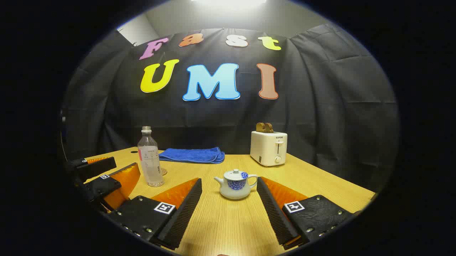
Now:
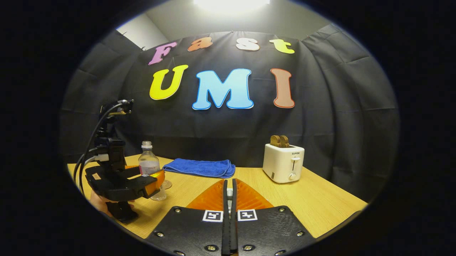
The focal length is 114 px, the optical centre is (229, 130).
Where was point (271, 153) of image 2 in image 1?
[257, 139]
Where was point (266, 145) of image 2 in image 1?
[252, 132]
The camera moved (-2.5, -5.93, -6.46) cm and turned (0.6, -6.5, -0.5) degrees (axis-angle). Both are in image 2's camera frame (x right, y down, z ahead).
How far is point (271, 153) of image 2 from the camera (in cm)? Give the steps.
In image 1: (257, 139)
Lens distortion: too large to triangulate
Depth by eye ≈ 44.3 cm
